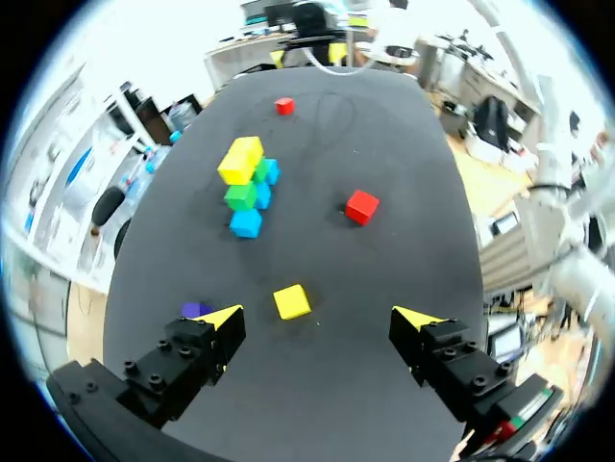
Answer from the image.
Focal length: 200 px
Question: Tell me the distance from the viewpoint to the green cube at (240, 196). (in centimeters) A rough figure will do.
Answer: 23 cm

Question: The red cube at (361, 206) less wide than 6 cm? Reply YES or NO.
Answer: YES

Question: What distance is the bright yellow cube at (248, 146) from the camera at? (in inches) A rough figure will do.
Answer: 9 in

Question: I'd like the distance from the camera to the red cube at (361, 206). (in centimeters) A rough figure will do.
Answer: 25 cm

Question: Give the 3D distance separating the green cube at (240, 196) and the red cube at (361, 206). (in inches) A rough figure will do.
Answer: 6 in

